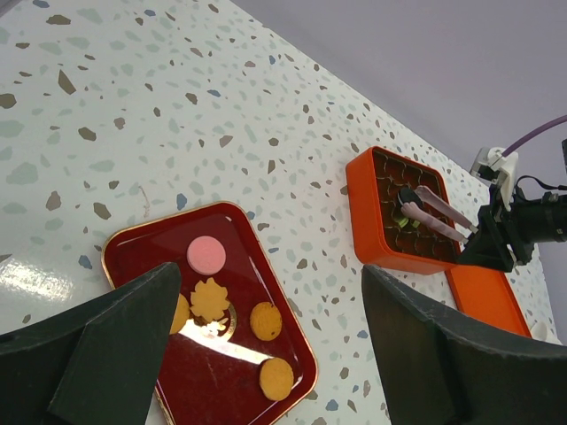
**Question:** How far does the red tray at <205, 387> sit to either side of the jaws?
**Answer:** That's 2.9 in to the left.

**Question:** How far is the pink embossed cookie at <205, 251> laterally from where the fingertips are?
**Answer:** Approximately 3.3 in to the left.

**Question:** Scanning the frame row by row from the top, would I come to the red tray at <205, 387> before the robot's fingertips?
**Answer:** No.

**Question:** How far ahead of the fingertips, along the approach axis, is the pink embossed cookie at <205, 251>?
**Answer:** Approx. 5.8 in.

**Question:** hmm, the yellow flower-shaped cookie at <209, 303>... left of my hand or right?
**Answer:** left

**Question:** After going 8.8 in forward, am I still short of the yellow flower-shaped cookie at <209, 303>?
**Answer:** No.

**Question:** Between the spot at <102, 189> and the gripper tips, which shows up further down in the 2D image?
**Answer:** In the 2D image, the gripper tips appear further down.

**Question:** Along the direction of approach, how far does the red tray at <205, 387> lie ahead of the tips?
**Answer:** 0.7 in forward.

